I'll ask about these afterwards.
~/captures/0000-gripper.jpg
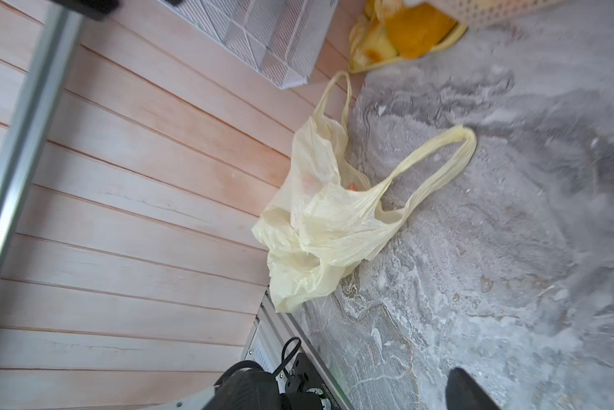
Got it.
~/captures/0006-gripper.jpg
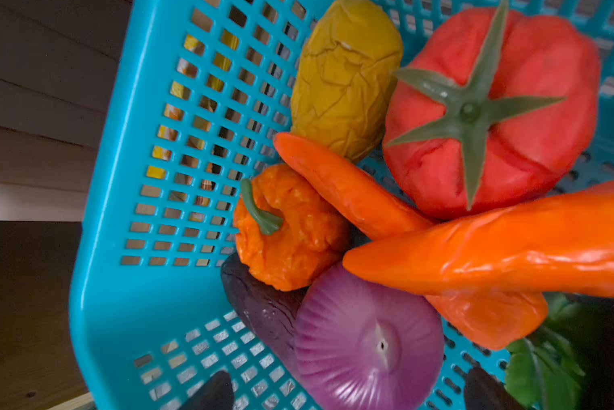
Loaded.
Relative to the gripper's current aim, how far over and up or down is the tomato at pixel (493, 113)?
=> right by 4.8 centimetres, then up by 8.0 centimetres
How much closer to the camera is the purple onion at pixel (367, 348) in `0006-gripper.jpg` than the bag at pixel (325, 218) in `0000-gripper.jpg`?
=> 27.2 centimetres
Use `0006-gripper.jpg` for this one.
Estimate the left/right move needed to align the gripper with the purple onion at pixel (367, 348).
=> right by 1.1 centimetres
